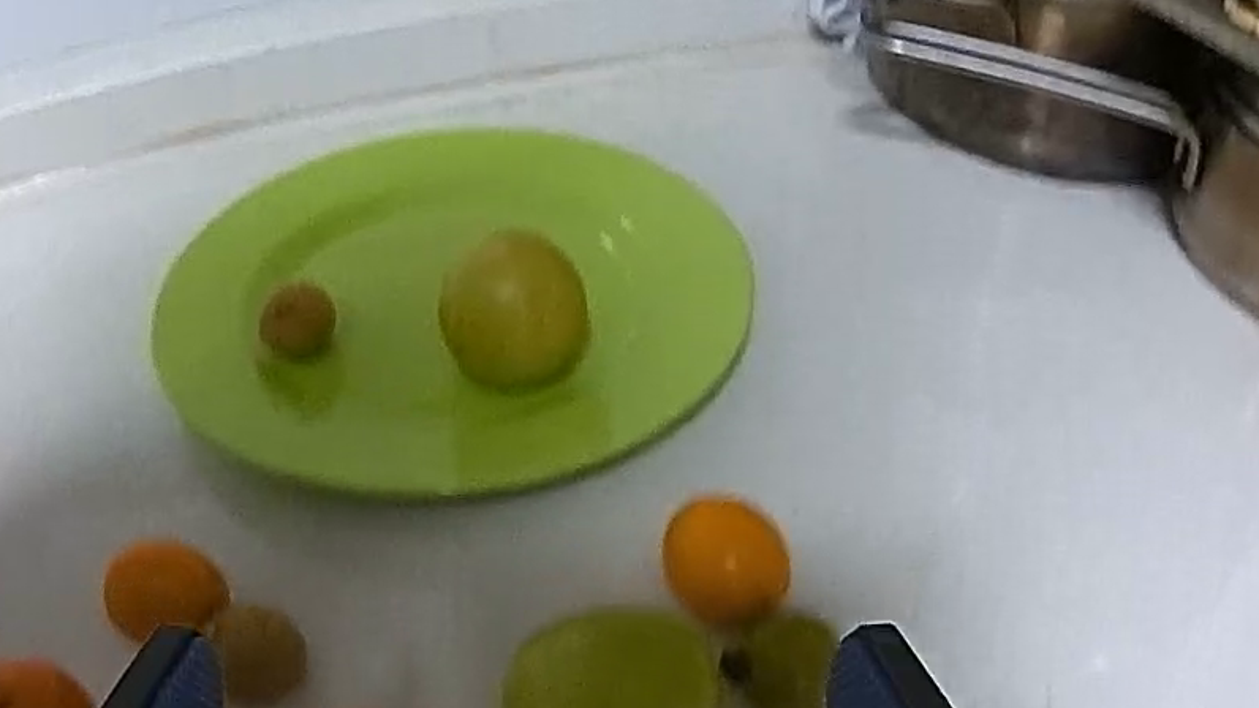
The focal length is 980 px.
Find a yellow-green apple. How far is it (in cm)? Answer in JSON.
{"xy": [513, 308], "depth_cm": 30.5}
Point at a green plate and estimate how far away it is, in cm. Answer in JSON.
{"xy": [671, 261], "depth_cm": 36.7}
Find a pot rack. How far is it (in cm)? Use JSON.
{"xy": [1234, 46], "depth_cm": 27.9}
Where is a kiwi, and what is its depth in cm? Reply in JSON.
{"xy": [260, 648], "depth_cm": 23.2}
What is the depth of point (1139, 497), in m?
0.279
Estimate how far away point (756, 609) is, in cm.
24.2
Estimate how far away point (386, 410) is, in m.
0.321
